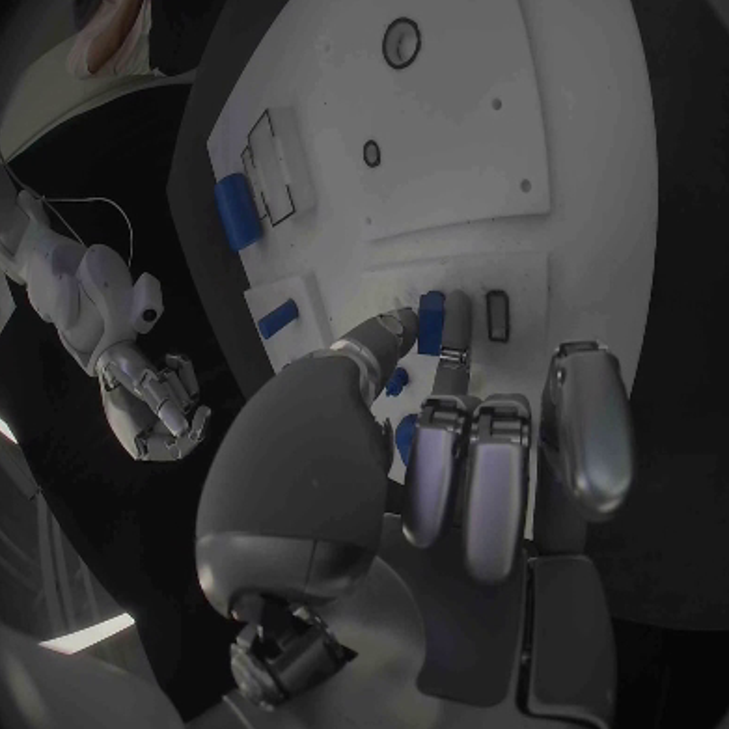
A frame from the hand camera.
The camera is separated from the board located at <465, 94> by 80mm.
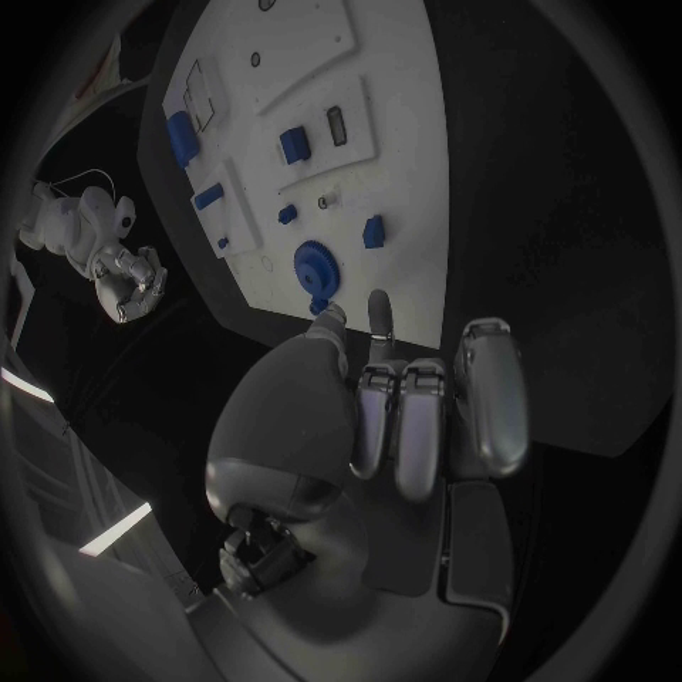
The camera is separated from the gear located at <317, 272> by 204mm.
